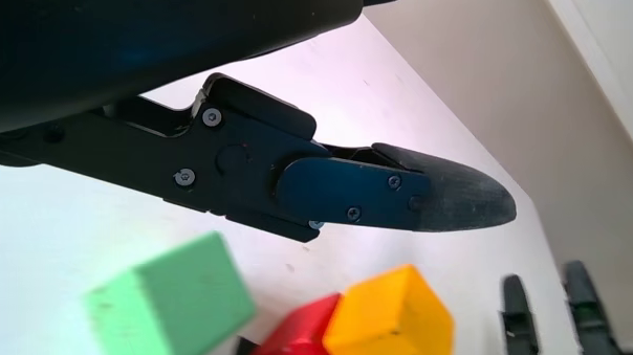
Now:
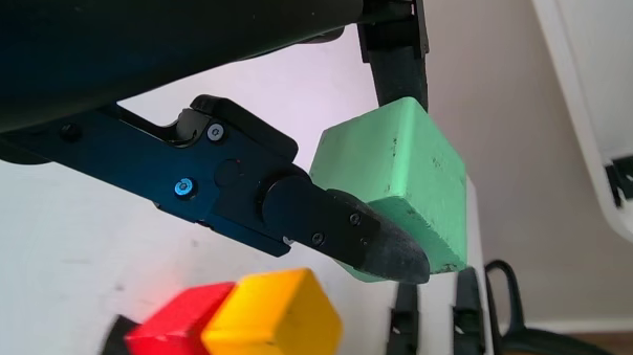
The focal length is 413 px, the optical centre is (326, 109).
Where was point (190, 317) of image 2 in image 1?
[308, 326]
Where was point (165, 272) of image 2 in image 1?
[270, 297]
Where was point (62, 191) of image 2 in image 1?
[176, 227]
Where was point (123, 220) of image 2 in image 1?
[228, 250]
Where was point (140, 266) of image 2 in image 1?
[249, 292]
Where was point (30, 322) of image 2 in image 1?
hidden
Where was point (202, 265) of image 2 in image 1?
[300, 289]
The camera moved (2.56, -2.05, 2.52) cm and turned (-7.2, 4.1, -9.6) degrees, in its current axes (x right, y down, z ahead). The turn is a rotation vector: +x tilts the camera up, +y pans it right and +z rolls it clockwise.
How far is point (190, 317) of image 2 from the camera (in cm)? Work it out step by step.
Same point in image 1: (308, 326)
Lens distortion: small
With the camera's turn undone = (308, 326) rotated by (7.2, -4.1, 9.6) degrees = (250, 257)
Parallax in x = 250 − 190 = 60 px
Pixels from centre = 250 − 326 = -76 px
Depth = (focal length × move right − pixels from centre × move ahead) ÷ parallax = (413 × 2.56 − (-76) × 2.52) ÷ 60 = (1057.28 − (-191.52)) ÷ 60 = 1248.8 ÷ 60 = 20.8 cm
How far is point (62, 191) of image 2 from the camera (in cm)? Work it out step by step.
Same point in image 1: (176, 227)
Lens distortion: small
With the camera's turn undone = (176, 227) rotated by (7.2, -4.1, 9.6) degrees = (132, 146)
Parallax in x = 132 − 62 = 70 px
Pixels from centre = 132 − 326 = -194 px
Depth = (focal length × move right − pixels from centre × move ahead) ÷ parallax = (413 × 2.56 − (-194) × 2.52) ÷ 70 = (1057.28 − (-488.88)) ÷ 70 = 1546.16 ÷ 70 = 22.1 cm
